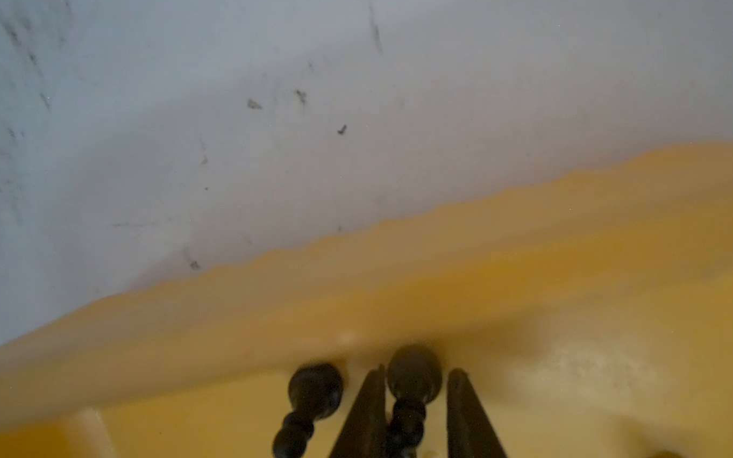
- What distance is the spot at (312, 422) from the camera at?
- 10.4 cm
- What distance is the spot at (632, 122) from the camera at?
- 7.8 cm
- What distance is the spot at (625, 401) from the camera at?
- 9.8 cm
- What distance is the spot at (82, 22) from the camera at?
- 10.3 cm
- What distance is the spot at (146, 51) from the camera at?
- 10.1 cm
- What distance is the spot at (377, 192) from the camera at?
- 9.8 cm
